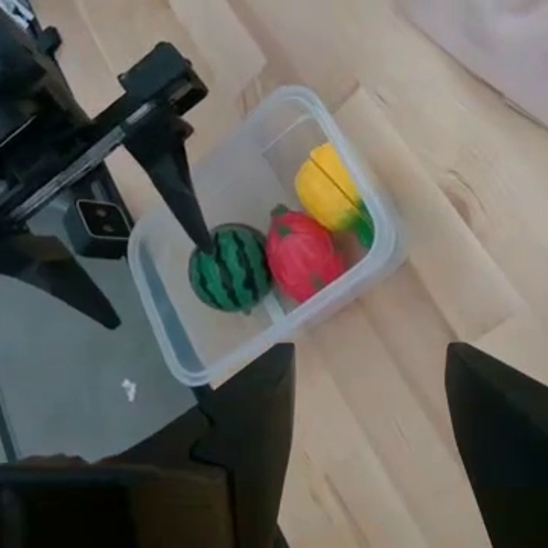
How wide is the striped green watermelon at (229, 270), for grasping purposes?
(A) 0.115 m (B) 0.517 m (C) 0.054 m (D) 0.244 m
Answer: C
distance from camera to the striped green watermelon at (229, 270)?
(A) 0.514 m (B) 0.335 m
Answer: B
